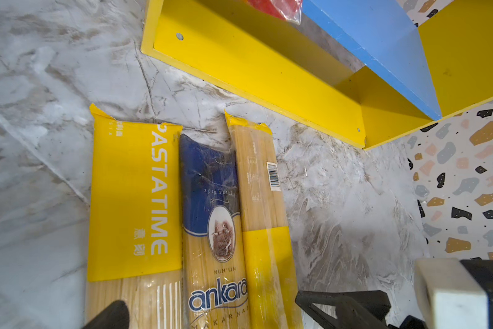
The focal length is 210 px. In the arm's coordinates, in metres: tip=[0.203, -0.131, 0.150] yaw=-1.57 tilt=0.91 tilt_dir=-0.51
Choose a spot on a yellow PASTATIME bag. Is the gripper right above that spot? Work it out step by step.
Yellow PASTATIME bag: at (135, 227)
Spot straight below the gripper: (162, 288)
Offset right in the picture ≈ -0.029 m
Offset up in the picture ≈ 0.050 m
Picture right, in the arm's axes = (cos(yaw), sin(yaw)) = (cos(-1.57), sin(-1.57)) = (0.001, -1.000)
Picture up, in the arm's axes = (-sin(yaw), cos(yaw)) = (1.000, 0.001)
Move = offset right × picture right + offset up × picture up = -0.029 × (0.001, -1.000) + 0.050 × (1.000, 0.001) = (0.050, 0.029) m
Target = tip + move = (0.203, -0.131) + (0.050, 0.029) = (0.253, -0.102) m
Length of the move = √(0.050² + 0.029²) = 0.058 m
Lined up (within 0.02 m)? 0.058 ≥ 0.02, so no
